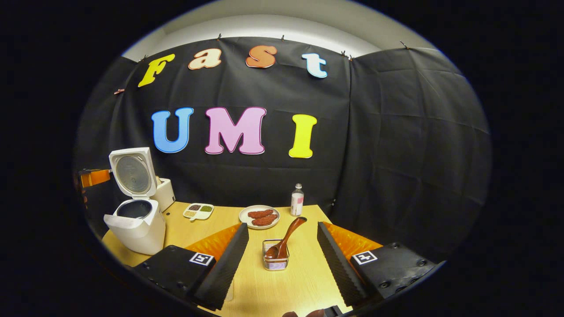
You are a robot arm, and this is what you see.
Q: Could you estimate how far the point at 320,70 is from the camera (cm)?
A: 87 centimeters.
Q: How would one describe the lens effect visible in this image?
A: Strong fisheye distortion with dark, rounded borders.
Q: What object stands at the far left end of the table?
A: It is a white appliance with its lid open, resembling a rice cooker.
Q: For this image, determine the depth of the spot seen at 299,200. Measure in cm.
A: 67 centimeters.
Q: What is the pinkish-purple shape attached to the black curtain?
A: It is a large decorative letter M.
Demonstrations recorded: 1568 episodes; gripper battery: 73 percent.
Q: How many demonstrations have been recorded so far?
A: A total of 1568 episodes have been recorded.
